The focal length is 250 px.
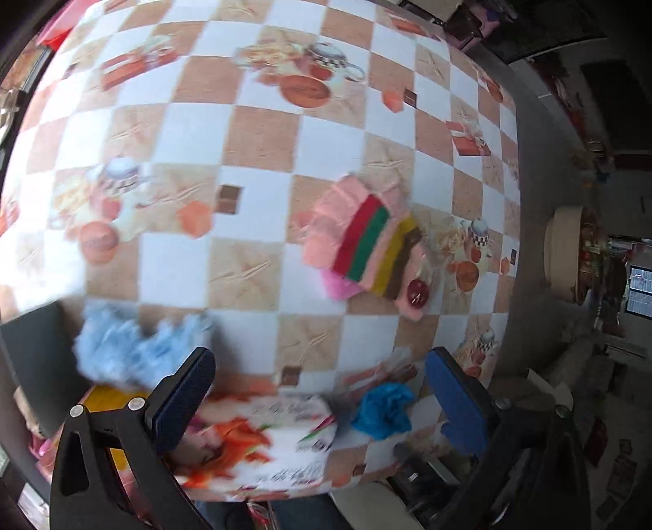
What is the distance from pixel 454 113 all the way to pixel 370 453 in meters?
0.486

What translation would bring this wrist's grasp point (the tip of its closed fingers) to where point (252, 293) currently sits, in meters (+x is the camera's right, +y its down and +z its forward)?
(-0.058, -0.022, 0.081)

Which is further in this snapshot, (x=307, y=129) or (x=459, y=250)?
(x=459, y=250)

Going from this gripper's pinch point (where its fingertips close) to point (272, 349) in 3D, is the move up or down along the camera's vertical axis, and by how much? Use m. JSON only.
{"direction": "down", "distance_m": 0.031}

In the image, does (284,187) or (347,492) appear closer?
(284,187)

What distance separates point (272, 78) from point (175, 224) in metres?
0.167

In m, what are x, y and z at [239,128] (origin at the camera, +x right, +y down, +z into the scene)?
(-0.071, -0.133, 0.185)

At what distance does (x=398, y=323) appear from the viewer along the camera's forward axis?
0.264 meters

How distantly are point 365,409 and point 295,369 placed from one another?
85 millimetres

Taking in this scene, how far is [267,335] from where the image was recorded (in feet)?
0.723

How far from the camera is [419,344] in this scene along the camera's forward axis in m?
0.279

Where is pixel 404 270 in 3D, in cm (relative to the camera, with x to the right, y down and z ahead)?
(7.8, -0.7, 22.0)

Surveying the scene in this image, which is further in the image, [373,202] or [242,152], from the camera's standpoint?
[373,202]

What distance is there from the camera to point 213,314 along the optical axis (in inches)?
7.98

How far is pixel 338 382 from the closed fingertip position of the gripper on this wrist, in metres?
0.145

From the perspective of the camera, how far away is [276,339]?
0.224 meters

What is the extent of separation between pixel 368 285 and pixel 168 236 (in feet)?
0.577

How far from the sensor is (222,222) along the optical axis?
7.66 inches

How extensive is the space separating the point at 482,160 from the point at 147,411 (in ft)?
1.394

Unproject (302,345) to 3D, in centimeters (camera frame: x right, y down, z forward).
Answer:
(-1.7, 6.4, 23.2)

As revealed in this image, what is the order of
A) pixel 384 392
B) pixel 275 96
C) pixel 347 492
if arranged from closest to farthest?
pixel 275 96 → pixel 384 392 → pixel 347 492

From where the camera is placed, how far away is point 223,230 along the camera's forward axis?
0.196 metres

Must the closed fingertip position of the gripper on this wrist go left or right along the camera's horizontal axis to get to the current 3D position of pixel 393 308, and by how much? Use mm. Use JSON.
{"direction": "right", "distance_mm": 79}

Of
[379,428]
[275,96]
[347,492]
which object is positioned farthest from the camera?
[347,492]

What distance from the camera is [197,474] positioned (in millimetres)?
148

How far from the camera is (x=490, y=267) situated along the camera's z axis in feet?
1.010

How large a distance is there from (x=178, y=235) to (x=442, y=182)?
0.941 feet
